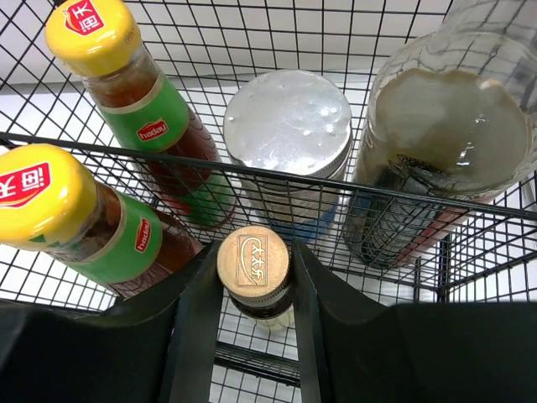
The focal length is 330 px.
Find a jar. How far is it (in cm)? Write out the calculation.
Location: (120, 243)
Edge pixels: (71, 268), (107, 186)
Apparent span = √((107 − 71)² + (268 − 186)²) = 90 px
True span ≈ 3.4 cm
Depth = focal length × true span ÷ apparent span = 330 × 3.4 ÷ 90 = 12.5 cm
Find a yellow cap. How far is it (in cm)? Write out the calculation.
Location: (92, 34)
Edge pixels: (46, 38), (140, 38)
Apparent span = 140 − 46 = 94 px
True span ≈ 3.3 cm
Depth = focal length × true span ÷ apparent span = 330 × 3.3 ÷ 94 = 11.6 cm
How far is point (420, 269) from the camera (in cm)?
28.0
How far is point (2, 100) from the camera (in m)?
0.431
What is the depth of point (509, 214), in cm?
11.5
